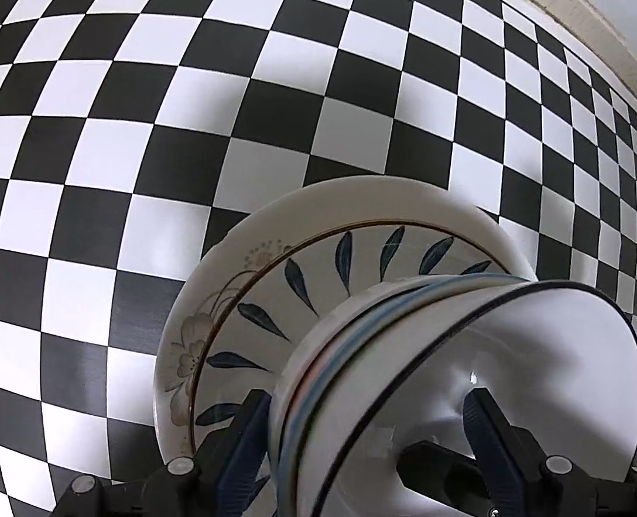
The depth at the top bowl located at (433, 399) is 14 cm.
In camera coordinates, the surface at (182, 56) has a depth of 16 cm.
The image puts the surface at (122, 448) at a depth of 15 cm.
